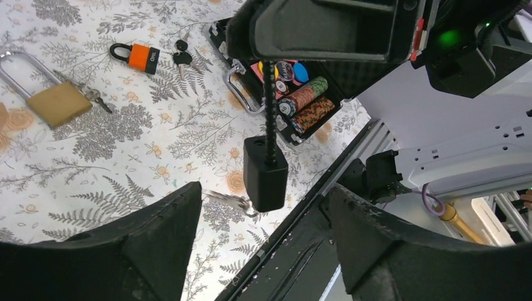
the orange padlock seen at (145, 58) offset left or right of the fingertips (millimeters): 198 to the left
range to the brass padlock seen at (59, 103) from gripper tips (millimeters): 351
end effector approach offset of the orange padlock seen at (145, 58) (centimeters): 32.0
